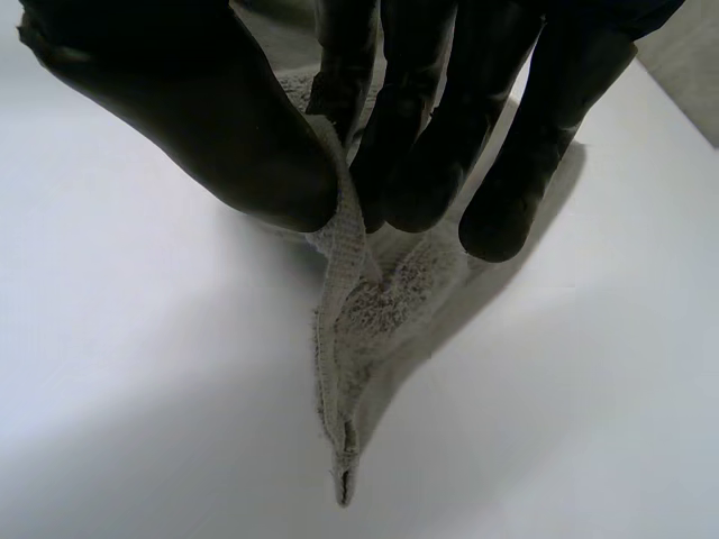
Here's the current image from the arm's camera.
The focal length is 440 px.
measured depth of the point at (651, 76) (centimeters) = 59.1
the point at (18, 300) depth value (centimeters) = 18.4
closer: the point at (576, 501) or the point at (534, 257) = point at (576, 501)
range the point at (534, 257) to the point at (574, 377) (centimeters) = 8.7
the point at (574, 377) depth estimate (centimeters) = 27.8
the point at (679, 209) camera distance (centimeters) = 43.8
depth of the point at (51, 192) (centimeters) = 20.8
distance between the point at (18, 300) and the point at (651, 76) (centimeters) = 72.8
